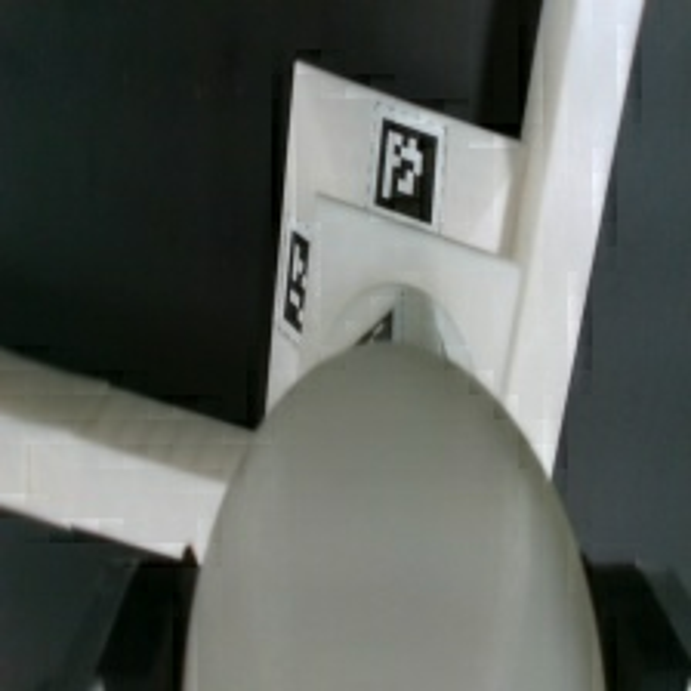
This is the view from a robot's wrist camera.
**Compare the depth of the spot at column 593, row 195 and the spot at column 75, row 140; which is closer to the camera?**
the spot at column 593, row 195

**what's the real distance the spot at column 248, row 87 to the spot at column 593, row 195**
~12.3 cm

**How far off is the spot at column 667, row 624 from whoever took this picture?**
~7.6 cm

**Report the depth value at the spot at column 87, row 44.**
~18.1 cm

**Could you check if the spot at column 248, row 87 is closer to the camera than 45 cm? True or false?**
true

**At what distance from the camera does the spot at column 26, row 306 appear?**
~19.8 cm

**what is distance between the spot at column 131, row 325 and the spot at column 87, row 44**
~6.1 cm

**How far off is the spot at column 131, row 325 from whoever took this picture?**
~19.9 cm

